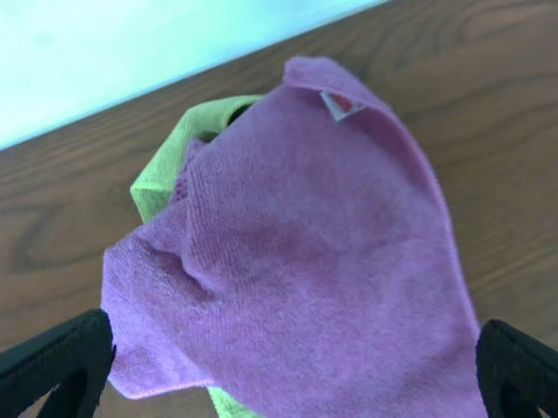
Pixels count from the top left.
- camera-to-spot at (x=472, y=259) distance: 10 in
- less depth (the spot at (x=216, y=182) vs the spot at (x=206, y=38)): the spot at (x=216, y=182)
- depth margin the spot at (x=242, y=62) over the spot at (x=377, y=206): 4 in
